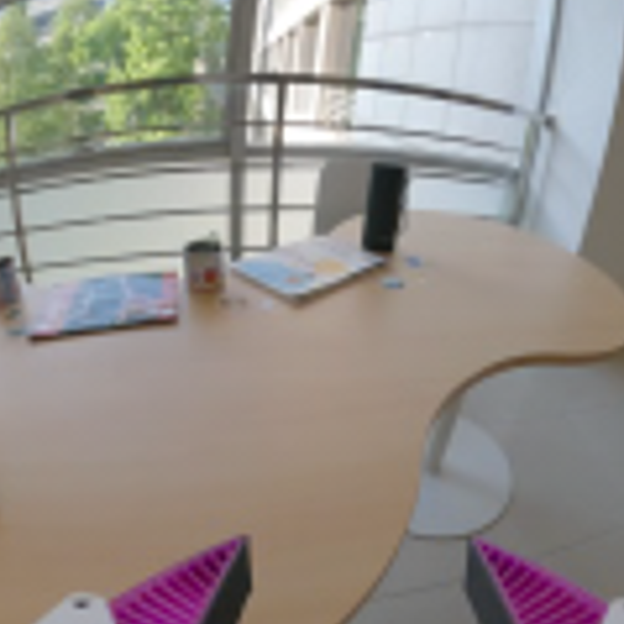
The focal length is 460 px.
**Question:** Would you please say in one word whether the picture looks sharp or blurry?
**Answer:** Blurry

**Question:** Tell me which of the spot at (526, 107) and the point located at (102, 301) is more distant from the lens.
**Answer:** spot at (526, 107)

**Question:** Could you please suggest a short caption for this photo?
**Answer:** Curved wooden table beside a railing

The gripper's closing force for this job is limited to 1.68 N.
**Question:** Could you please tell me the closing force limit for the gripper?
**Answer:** The gripper's closing force is limited to 1.68 N.

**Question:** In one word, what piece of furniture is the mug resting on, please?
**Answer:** Table

